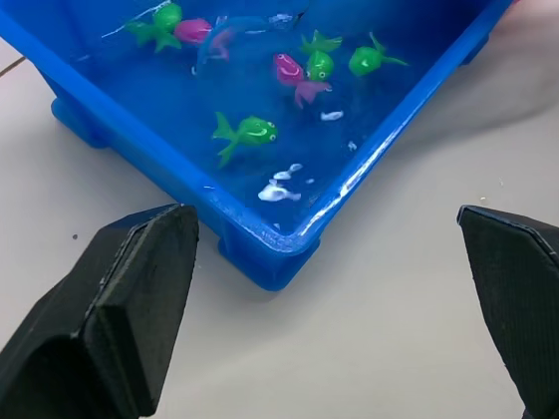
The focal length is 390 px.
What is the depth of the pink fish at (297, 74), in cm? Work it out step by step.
Physical size ~ 3.6 cm
Edges: (282, 53), (315, 97)
Size in pixels = sqrt((315 - 282)**2 + (97 - 53)**2) = 55 px
Depth = focal length * physical size / size in pixels = 390 * 3.6 / 55 = 25.5 cm
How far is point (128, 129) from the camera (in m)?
0.169
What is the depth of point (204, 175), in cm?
16.4
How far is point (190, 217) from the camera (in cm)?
9.6
